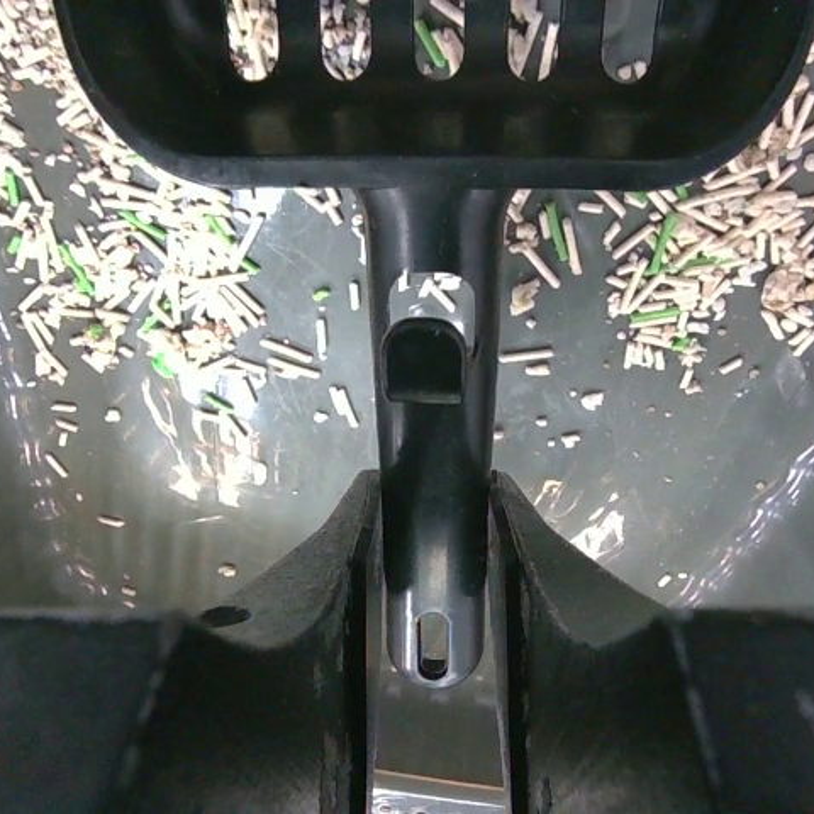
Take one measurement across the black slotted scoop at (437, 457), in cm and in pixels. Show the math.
Actual span ≈ 11.4 cm
Edge pixels: (437, 82), (437, 685)
Apparent span = 685 − 82 = 603 px
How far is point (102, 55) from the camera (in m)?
0.092
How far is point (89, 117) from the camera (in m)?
0.137
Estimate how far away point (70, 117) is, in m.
0.138
